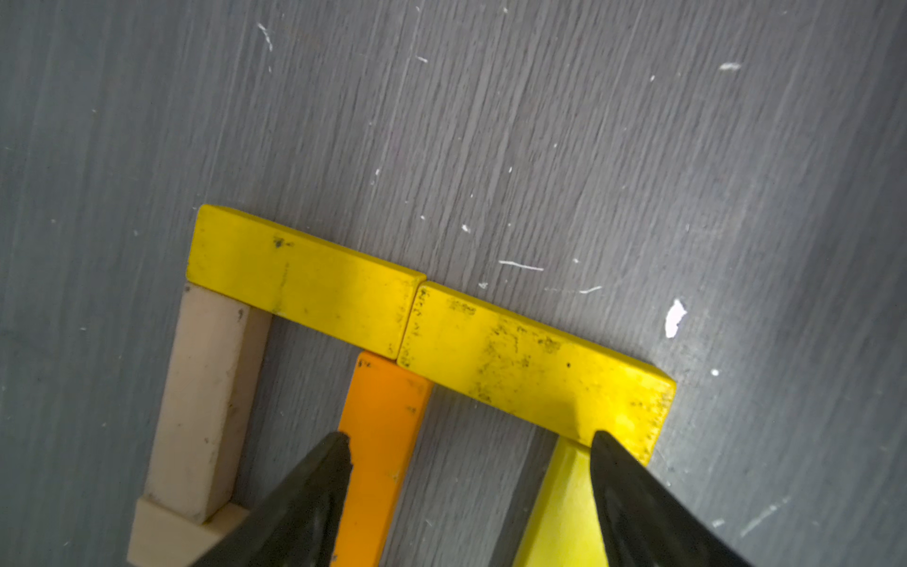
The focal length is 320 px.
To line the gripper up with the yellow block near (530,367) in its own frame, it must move 0.5 inches up.
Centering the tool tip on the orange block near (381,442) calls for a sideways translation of 1.1 inches left.
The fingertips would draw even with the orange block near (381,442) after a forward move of 0.6 inches.
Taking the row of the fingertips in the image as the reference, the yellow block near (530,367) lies above it.
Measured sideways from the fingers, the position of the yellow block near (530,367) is 0.9 inches right.
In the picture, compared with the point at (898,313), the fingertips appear lower.
